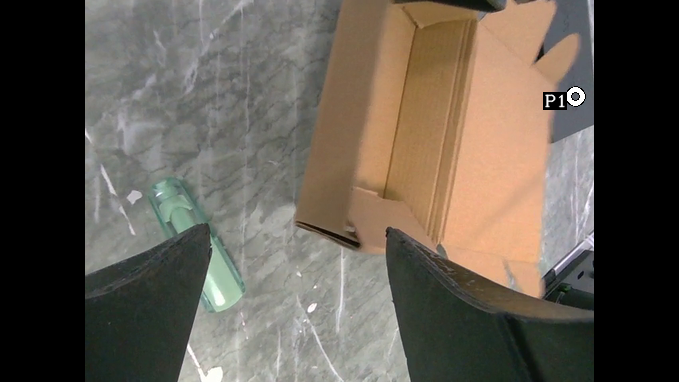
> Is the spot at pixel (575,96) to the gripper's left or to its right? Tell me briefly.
Should be right.
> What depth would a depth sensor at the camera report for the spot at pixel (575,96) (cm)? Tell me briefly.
Looks like 36.8 cm.
